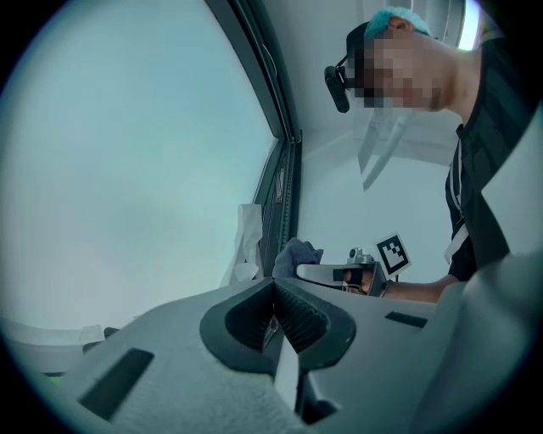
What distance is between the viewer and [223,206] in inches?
14.19

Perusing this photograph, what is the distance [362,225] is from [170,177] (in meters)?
0.567

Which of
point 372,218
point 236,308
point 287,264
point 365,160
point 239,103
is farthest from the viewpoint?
point 365,160

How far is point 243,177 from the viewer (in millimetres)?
418

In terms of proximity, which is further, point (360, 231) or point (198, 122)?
point (360, 231)

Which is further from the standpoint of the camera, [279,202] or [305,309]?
[279,202]

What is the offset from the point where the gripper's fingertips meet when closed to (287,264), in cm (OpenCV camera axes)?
(1.7, 2.7, 9.0)

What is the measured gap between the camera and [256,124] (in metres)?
0.411

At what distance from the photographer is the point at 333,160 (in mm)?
514

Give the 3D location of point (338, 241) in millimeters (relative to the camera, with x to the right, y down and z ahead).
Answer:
(236, 90, 422)

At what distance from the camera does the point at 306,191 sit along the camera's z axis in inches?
20.40

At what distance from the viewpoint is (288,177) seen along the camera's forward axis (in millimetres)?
503

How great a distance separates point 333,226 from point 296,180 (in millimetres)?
241

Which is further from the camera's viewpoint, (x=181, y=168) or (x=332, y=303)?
(x=181, y=168)

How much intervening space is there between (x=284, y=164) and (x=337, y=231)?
0.350 meters

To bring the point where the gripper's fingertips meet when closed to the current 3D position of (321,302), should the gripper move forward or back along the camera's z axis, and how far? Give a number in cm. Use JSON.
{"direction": "back", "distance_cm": 4.5}

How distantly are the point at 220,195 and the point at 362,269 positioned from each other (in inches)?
14.22

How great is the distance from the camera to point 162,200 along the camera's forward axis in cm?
19.6

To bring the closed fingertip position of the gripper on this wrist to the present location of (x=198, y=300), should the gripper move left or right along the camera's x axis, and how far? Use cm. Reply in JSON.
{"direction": "left", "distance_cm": 5.5}

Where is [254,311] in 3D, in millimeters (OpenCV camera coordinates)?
(-12, 66, 76)

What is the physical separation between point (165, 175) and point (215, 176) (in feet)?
0.433

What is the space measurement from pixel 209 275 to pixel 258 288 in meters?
0.334

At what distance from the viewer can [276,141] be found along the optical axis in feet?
1.812

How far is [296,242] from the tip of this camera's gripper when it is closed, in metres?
0.113

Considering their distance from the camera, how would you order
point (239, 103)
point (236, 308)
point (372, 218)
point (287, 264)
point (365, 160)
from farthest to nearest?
point (365, 160), point (372, 218), point (239, 103), point (287, 264), point (236, 308)

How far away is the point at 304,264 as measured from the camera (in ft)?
0.668

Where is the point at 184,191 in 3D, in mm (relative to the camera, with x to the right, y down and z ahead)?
(-184, -51, 237)
